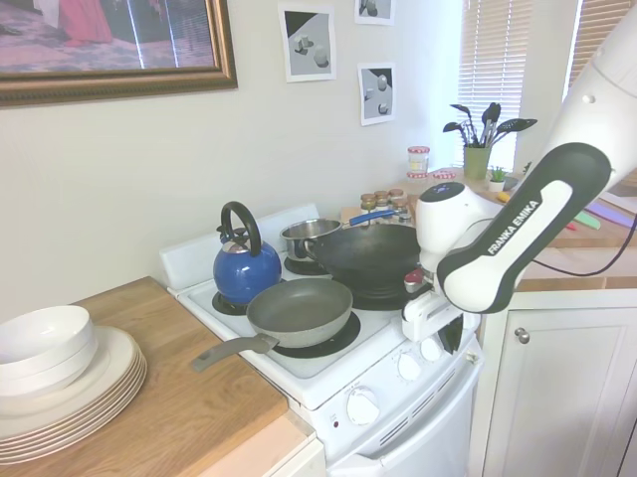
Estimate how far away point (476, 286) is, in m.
0.485
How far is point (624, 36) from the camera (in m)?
0.350
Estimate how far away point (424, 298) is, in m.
0.653
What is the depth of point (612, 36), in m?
0.367
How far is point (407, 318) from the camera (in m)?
0.656
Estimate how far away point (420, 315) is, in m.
0.644
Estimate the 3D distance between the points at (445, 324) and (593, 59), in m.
0.462
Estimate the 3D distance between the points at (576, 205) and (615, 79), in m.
0.119
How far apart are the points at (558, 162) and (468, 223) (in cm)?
19.5
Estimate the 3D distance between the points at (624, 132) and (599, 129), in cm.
2.0
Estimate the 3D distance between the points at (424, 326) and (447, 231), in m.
0.180
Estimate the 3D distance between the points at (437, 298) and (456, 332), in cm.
12.3
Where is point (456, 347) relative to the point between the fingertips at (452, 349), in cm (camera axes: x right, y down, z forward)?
0.3, -0.8, -1.4
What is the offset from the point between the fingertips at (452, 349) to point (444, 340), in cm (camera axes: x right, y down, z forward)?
-2.2, -2.2, -1.9
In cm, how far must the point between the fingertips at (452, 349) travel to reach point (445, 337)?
5.0
